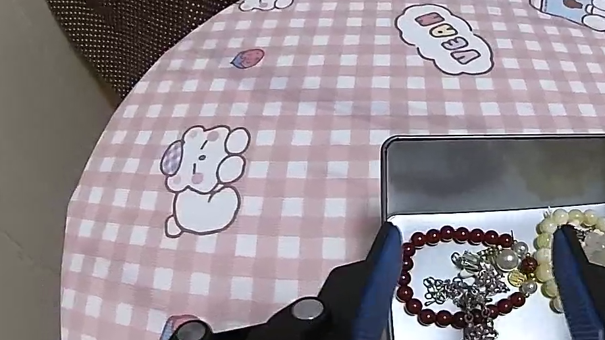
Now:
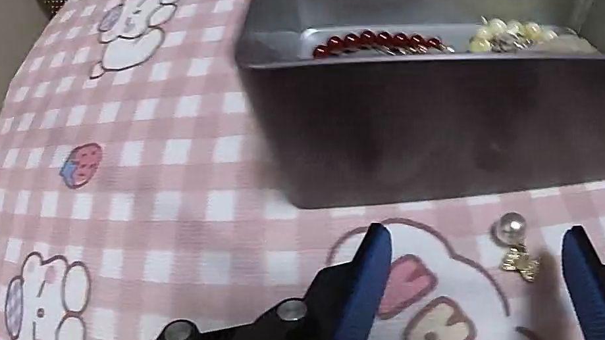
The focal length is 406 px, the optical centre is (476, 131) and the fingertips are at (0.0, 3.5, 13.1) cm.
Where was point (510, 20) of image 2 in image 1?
[572, 208]
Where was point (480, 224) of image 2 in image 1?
out of view
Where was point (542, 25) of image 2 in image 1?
[599, 209]
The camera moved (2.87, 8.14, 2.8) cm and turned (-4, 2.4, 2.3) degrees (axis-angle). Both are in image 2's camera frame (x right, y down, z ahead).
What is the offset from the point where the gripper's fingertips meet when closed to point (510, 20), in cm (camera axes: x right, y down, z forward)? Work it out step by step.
Match in image 1: (572, 208)
Lens distortion: small
Corrected for the turn = (572, 208) rotated by (4, -2.4, -2.3) degrees = (556, 175)
Parallax in y = 175 - 20 = 155 px
Pixels from centre = 175 - 131 = 44 px
Depth = (focal length * move down - pixels from centre * move ahead) / parallax = (406 * 8.14 - 44 * 2.8) / 155 = (3304.84 - 123.2) / 155 = 3181.64 / 155 = 20.5 cm
Right of the camera: about 1.8 cm
Down from the camera: about -5.8 cm
Offset = (right, down, depth) - fingertips = (1.8, -5.8, 20.5) - (0.0, 3.5, 13.1) = (1.8, -9.3, 7.4) cm
Between the fingers? no
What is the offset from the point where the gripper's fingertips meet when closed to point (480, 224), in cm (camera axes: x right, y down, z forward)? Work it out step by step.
Match in image 1: out of view, so can't triangulate
Depth: about 14.0 cm
Right of the camera = (x - centre x) * depth / focal length = (480 - 476) * 14.0 / 406 = 0.1 cm
Down from the camera = (y - centre y) * depth / focal length = (224 - 131) * 14.0 / 406 = 3.2 cm
Offset = (right, down, depth) - fingertips = (0.1, 3.2, 14.0) - (0.0, 3.5, 13.1) = (0.1, -0.3, 0.9) cm
Between the fingers? maybe
